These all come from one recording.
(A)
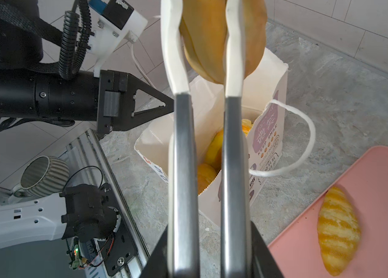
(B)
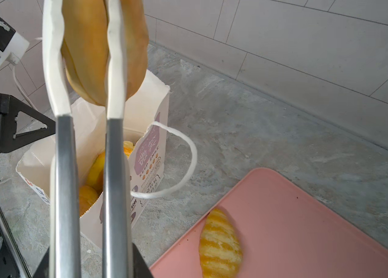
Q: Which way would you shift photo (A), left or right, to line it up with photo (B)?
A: left
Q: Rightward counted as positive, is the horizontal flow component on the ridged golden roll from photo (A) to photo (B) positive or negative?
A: negative
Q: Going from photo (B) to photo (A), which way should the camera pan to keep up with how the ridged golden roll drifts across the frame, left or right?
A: right
